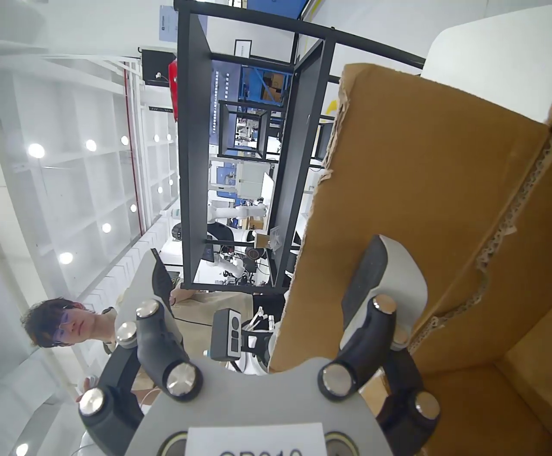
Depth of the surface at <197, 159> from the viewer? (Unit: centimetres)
62.4cm
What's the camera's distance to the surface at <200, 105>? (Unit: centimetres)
59.7cm
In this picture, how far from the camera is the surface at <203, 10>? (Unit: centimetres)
37.8cm
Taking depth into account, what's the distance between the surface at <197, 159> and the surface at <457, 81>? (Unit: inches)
24.0in
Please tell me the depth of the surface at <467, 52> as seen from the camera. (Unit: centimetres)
27.6cm
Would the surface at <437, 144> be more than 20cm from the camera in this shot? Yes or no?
no
